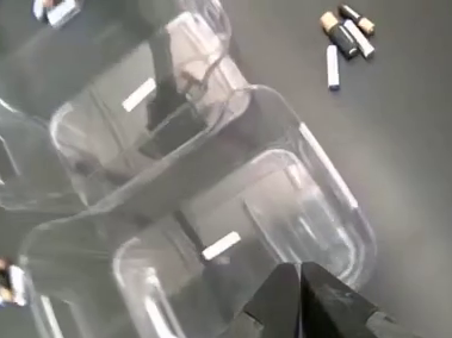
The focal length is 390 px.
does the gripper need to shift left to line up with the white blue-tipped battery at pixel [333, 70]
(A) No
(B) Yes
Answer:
A
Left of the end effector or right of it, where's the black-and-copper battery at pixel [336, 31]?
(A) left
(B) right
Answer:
B
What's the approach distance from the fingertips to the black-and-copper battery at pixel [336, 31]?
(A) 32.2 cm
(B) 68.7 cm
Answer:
A
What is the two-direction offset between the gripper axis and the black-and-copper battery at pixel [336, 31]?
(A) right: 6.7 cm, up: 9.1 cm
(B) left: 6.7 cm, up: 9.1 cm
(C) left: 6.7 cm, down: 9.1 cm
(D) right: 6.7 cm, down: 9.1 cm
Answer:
A
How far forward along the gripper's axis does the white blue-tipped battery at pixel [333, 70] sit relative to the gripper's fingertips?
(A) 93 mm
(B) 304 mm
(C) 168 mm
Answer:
B
